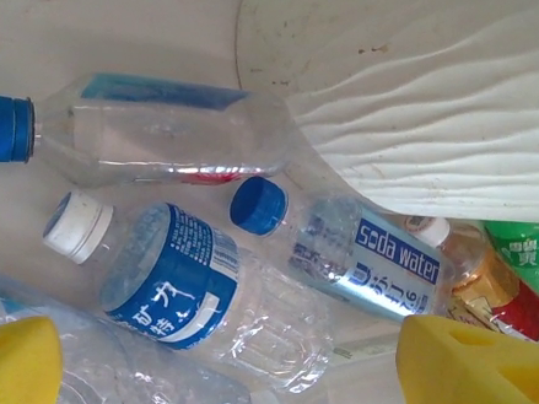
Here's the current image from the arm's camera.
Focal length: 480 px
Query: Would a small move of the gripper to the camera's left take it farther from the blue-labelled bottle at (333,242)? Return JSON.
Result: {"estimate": "yes"}
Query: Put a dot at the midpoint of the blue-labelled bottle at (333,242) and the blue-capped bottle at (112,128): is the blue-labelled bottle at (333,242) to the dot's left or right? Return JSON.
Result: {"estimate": "right"}
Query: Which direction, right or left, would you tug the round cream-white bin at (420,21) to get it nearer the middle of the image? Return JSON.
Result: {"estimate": "left"}
